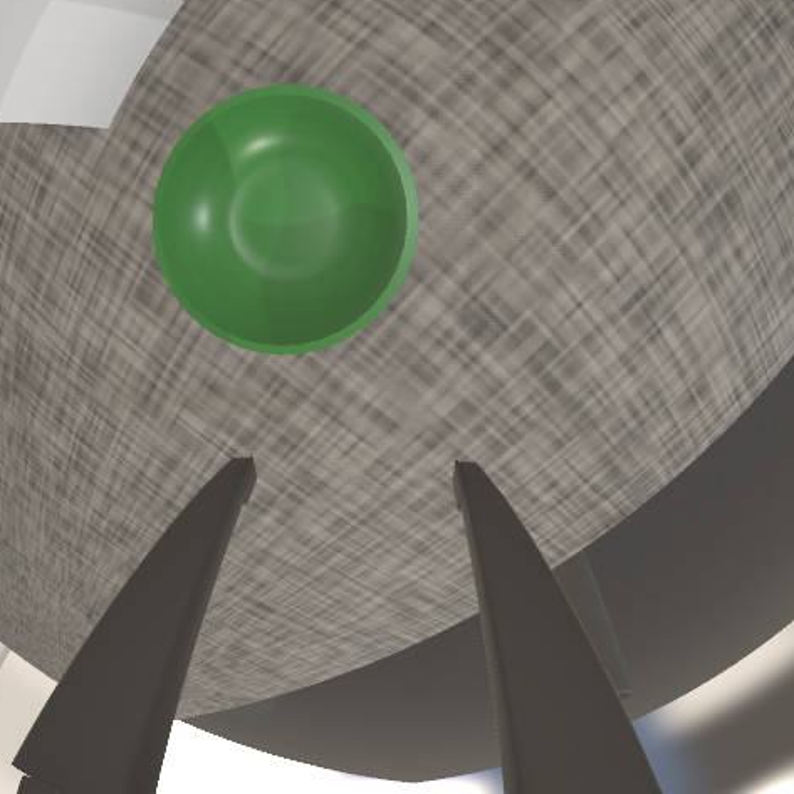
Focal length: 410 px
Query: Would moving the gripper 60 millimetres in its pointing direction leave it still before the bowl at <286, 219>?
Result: no
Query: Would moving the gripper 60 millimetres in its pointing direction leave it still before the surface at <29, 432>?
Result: no
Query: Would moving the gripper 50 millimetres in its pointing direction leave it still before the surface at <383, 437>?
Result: no
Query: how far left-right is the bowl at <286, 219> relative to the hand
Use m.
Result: Roughly 0.021 metres to the left for the bowl at <286, 219>.
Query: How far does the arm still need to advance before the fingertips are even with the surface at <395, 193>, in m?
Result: The surface at <395, 193> is 0.011 metres ahead.
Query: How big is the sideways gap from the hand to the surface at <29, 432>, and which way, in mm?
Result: Looks like 197 millimetres to the left.
